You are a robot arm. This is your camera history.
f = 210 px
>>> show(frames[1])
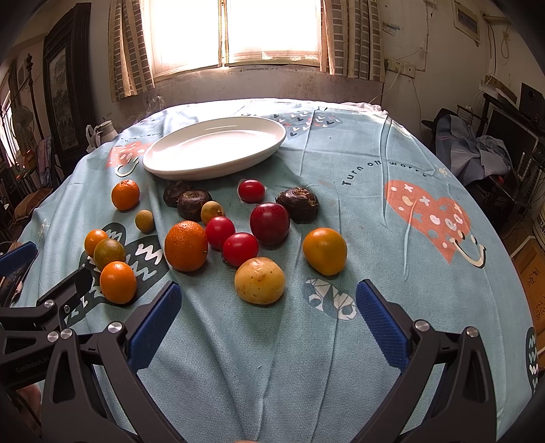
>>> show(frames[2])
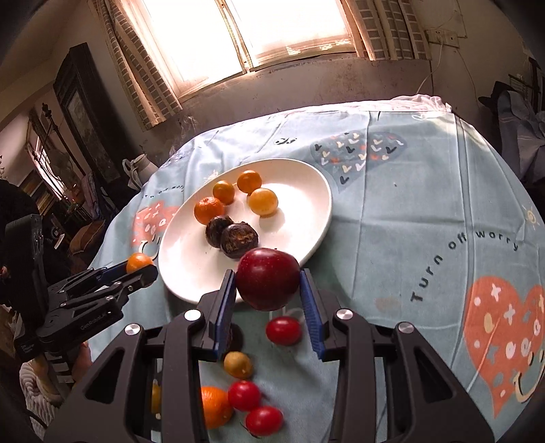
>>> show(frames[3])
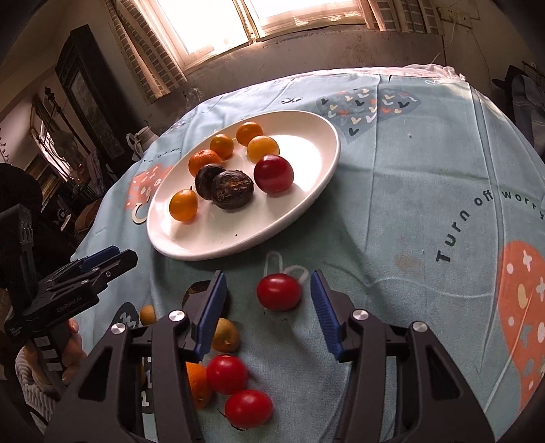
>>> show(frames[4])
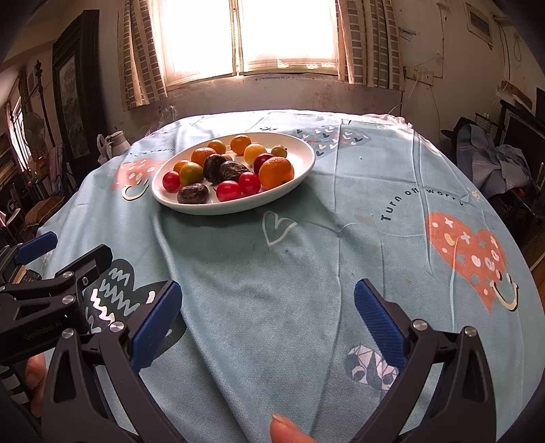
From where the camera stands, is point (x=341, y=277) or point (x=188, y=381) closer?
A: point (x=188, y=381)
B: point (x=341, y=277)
A

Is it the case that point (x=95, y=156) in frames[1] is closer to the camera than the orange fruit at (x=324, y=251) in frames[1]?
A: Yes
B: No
B

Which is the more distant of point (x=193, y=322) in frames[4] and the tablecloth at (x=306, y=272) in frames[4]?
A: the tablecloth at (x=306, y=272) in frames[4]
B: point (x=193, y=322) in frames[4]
A

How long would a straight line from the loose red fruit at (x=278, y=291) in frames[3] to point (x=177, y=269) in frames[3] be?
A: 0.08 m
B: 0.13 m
B

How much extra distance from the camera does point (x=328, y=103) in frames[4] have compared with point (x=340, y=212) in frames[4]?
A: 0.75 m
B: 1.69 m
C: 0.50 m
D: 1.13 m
A

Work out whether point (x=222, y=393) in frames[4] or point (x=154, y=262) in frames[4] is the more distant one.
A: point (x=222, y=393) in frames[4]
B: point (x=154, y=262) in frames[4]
B

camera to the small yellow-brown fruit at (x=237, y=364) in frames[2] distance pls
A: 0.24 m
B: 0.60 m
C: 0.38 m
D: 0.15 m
D

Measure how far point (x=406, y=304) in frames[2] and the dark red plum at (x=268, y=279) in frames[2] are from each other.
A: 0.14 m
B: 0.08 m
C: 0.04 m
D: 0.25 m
A

